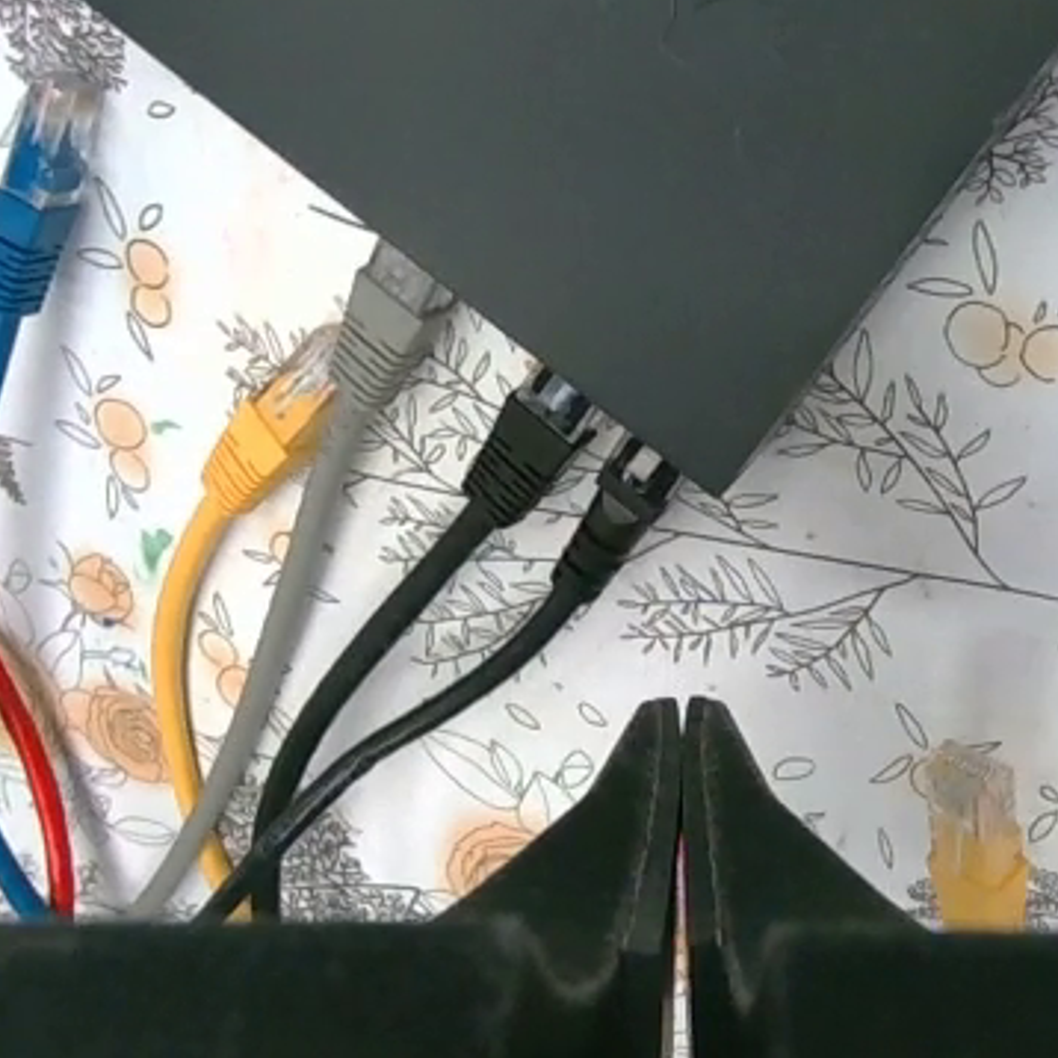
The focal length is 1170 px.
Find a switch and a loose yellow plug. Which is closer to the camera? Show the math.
Switch: at (607, 66), depth ≈ 14.2 cm
Loose yellow plug: at (970, 820), depth ≈ 19.6 cm
Comparison: 14.2 < 19.6
Closer to the camera: switch
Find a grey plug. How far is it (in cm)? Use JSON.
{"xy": [379, 332], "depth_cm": 18.6}
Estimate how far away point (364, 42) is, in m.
0.152
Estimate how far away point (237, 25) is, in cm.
15.8
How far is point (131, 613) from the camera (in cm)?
25.5
